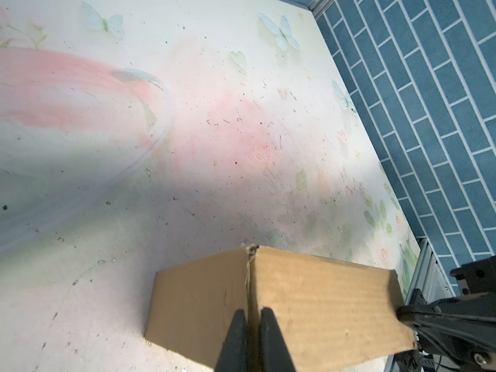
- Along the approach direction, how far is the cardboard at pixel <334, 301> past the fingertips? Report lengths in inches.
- 1.0 inches
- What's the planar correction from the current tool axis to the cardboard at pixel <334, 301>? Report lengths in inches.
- right by 1.9 inches; down by 0.9 inches
